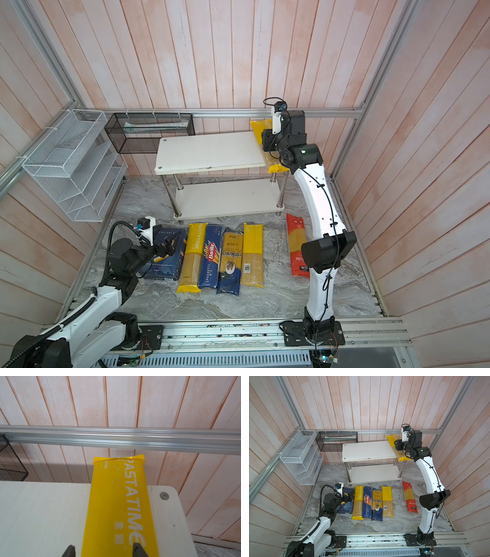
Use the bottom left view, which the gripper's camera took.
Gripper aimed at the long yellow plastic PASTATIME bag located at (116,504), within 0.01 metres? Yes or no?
no
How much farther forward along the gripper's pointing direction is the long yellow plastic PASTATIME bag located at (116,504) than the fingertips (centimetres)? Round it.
6 centimetres ahead.
